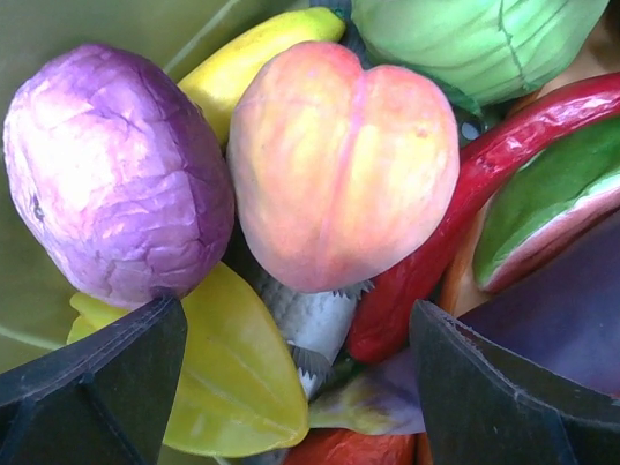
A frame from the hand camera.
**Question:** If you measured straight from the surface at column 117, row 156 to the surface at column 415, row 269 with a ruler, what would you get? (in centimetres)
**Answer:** 11.2 centimeters.

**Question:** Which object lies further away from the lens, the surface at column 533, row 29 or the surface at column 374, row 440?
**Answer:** The surface at column 374, row 440.

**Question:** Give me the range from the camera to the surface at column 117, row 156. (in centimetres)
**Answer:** 12.1 centimeters.

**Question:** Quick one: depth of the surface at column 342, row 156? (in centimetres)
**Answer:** 13.3 centimeters.

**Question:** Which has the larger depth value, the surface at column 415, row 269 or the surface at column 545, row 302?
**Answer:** The surface at column 415, row 269.

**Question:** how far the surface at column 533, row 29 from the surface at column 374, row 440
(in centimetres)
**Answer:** 15.6 centimeters.

